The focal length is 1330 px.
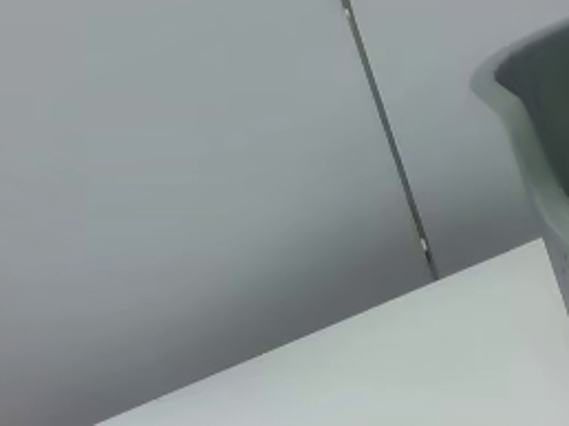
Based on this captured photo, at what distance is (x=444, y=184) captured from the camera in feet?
2.90

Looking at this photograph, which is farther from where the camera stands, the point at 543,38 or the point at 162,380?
the point at 162,380

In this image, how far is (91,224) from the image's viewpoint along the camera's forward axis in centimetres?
88.1

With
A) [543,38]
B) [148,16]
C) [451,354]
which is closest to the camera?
[543,38]

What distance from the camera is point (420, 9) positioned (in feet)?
2.77

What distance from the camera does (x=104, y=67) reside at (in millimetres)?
843

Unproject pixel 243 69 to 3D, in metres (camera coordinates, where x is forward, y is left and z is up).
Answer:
(0.849, 0.026, 0.091)

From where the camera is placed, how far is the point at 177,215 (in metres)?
0.88

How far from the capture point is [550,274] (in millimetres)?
767

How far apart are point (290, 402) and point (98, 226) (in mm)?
218

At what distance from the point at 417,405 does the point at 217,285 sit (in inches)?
9.76

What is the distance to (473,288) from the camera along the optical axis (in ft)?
2.58

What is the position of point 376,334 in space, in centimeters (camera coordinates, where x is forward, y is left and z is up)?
(77.4, -5.3, -7.0)

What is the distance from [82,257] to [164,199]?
0.226 feet

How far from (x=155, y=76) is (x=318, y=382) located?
0.762ft

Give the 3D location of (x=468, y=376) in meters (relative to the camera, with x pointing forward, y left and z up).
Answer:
(0.693, -0.095, -0.084)

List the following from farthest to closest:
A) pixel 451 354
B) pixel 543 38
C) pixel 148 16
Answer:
pixel 148 16 > pixel 451 354 > pixel 543 38

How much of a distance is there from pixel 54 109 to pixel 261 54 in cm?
13.7

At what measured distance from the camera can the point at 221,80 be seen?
850mm

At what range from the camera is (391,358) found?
73.9 centimetres

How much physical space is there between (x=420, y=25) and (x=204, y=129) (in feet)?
0.50

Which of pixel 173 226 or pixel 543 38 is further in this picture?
pixel 173 226
